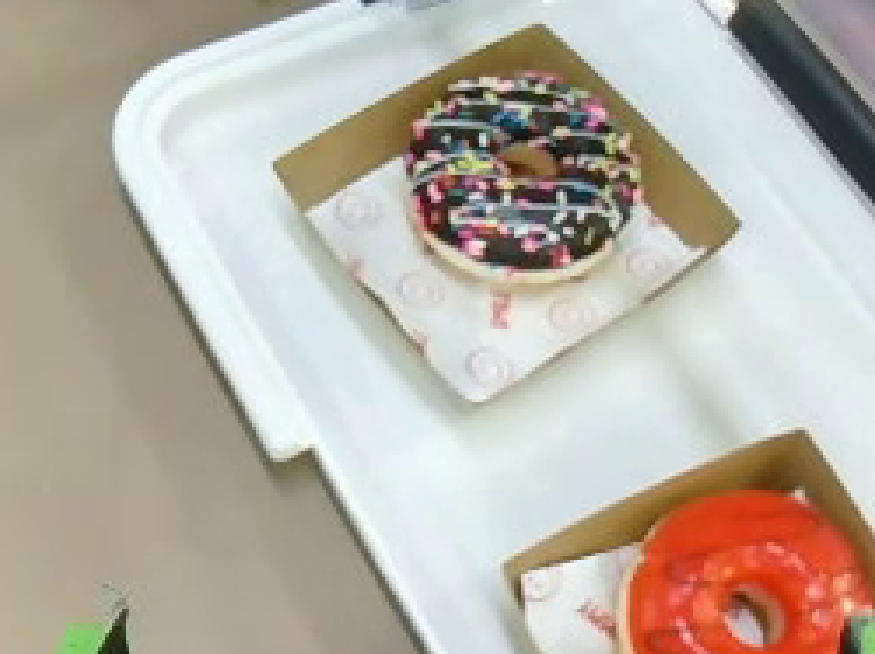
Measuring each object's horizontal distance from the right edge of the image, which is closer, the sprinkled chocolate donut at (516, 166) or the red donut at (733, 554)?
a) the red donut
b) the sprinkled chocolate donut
a
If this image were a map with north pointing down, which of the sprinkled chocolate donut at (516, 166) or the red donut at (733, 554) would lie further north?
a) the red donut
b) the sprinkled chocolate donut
a
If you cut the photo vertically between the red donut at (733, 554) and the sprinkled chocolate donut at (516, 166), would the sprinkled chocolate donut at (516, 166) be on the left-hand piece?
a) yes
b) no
a
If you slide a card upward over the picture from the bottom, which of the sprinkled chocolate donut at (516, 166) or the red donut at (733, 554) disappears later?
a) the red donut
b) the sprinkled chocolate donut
b
